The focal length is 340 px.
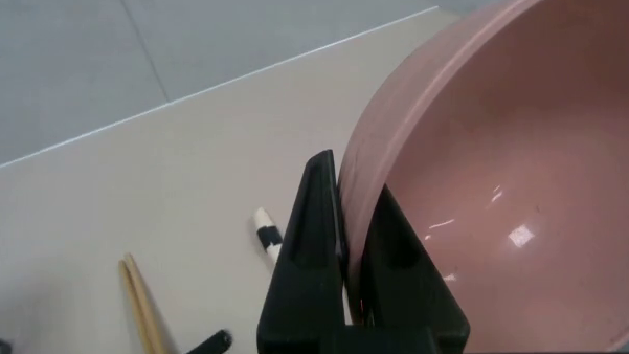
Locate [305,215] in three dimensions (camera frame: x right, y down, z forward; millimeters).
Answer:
(-3, 10, 90)

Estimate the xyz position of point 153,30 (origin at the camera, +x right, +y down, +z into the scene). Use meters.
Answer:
(-0.236, -0.213, 0.498)

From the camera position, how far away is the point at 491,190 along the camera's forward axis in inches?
5.85

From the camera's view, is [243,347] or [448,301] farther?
[243,347]

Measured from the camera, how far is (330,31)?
26.82 inches

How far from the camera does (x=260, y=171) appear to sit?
1.507ft

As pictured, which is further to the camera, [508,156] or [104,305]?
[104,305]

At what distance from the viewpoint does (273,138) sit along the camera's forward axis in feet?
1.671

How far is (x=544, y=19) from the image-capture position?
0.102m

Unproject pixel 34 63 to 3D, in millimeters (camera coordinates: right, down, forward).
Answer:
(-366, -148, 442)

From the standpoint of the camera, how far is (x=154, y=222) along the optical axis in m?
0.402

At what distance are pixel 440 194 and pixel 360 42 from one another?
2.114 ft

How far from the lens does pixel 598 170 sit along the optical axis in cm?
14.1

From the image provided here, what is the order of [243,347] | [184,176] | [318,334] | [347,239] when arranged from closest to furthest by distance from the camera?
1. [318,334]
2. [347,239]
3. [243,347]
4. [184,176]

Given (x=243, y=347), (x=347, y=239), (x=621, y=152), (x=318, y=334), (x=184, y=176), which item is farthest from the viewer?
(x=184, y=176)

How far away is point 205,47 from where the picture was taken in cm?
55.8

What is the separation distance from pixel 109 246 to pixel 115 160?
15.4 centimetres

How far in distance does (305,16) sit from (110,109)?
1.208ft

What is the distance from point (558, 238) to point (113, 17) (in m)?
0.549

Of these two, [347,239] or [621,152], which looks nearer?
[347,239]

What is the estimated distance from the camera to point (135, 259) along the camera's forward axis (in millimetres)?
367

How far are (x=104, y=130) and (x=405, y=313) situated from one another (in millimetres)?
595

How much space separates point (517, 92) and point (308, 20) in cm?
57.9
